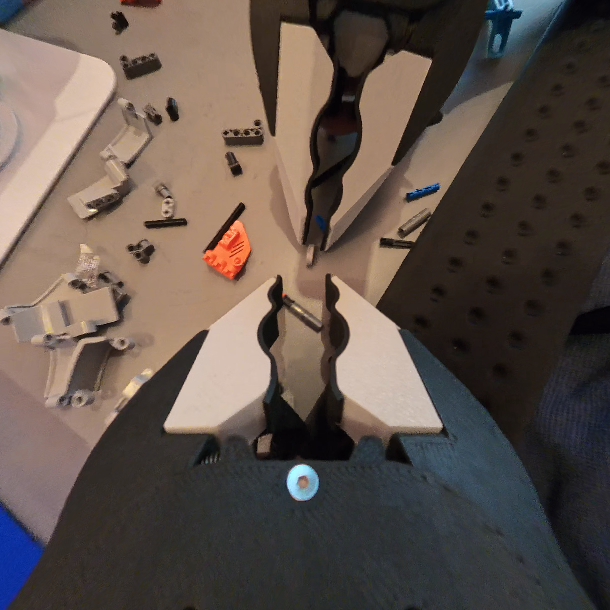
how far is pixel 566,551 from pixel 292,391 in real life 16.2 cm
Quick sanity check: pixel 566,551 more than 5 cm out from the camera? yes
Hey, which is nearer the camera, pixel 9,78 or pixel 292,391? pixel 292,391
